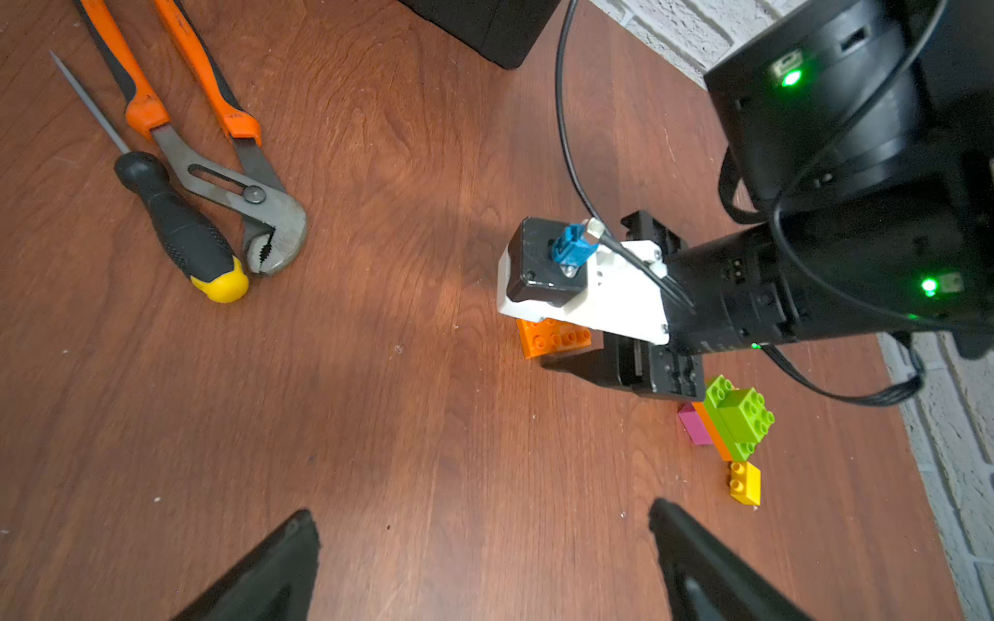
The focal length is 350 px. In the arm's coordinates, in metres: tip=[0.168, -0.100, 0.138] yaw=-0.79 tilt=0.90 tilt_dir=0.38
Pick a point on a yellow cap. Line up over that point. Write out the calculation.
Yellow cap: pixel (221, 285)
Going straight down, the gripper lands at: (389, 482)
Error right in the image ≈ -0.101 m
Error up in the image ≈ 0.094 m
Image right, in the arm's axes = (cos(yaw), sin(yaw)) = (cos(-0.79), sin(-0.79)) = (0.704, -0.710)
Image up, in the arm's axes = (-sin(yaw), cos(yaw)) = (0.710, 0.704)
Move = error right · image right + error up · image up = -0.101 · (0.704, -0.710) + 0.094 · (0.710, 0.704) = (-0.004, 0.138) m
Target = tip + move = (0.168, -0.100) + (-0.004, 0.138) = (0.164, 0.038) m
Distance to move = √((-0.004)² + 0.138²) = 0.138 m
Lined up before moving (within 0.02 m)? 0.138 ≥ 0.02, so no
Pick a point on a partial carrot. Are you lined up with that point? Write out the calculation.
Partial carrot: pixel (731, 420)
Going straight down, the gripper lands at: (389, 482)
Error right in the image ≈ 0.294 m
Error up in the image ≈ 0.040 m
Image right, in the arm's axes = (cos(yaw), sin(yaw)) = (cos(-0.79), sin(-0.79)) = (0.704, -0.710)
Image up, in the arm's axes = (-sin(yaw), cos(yaw)) = (0.710, 0.704)
Move = error right · image right + error up · image up = 0.294 · (0.704, -0.710) + 0.040 · (0.710, 0.704) = (0.235, -0.181) m
Target = tip + move = (0.168, -0.100) + (0.235, -0.181) = (0.403, -0.281) m
Distance to move = √(0.235² + (-0.181)²) = 0.297 m
Lined up (within 0.02 m)? 0.297 ≥ 0.02, so no
